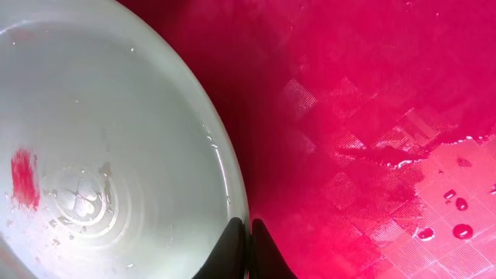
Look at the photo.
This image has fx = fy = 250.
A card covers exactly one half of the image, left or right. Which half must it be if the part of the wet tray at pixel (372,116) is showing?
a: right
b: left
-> b
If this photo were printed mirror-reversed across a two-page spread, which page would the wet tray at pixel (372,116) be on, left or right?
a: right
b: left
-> b
